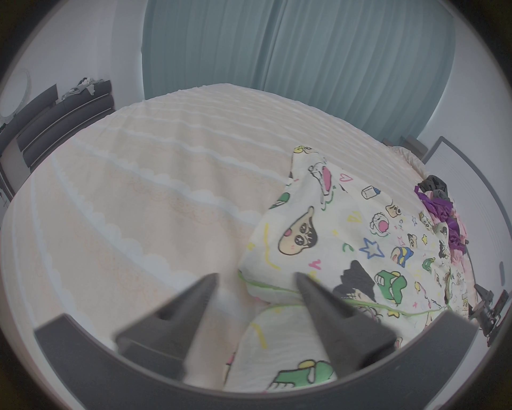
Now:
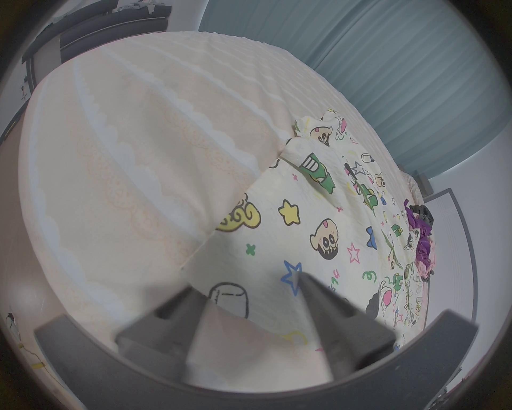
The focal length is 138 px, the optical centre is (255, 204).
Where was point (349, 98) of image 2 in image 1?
[308, 101]
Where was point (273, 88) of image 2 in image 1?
[199, 176]
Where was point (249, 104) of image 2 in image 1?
[156, 269]
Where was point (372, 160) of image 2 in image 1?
[377, 192]
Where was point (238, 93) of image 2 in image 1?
[137, 247]
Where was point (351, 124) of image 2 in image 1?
[327, 139]
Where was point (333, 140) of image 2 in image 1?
[320, 217]
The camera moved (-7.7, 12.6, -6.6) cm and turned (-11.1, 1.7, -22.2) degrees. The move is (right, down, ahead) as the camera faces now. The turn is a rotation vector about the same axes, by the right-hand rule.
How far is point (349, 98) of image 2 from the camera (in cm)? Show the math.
Same point in image 1: (308, 101)
Lens distortion: too large to triangulate
Depth ≈ 92.9 cm
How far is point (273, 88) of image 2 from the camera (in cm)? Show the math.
Same point in image 1: (199, 176)
Lens distortion: too large to triangulate
Depth ≈ 20.2 cm
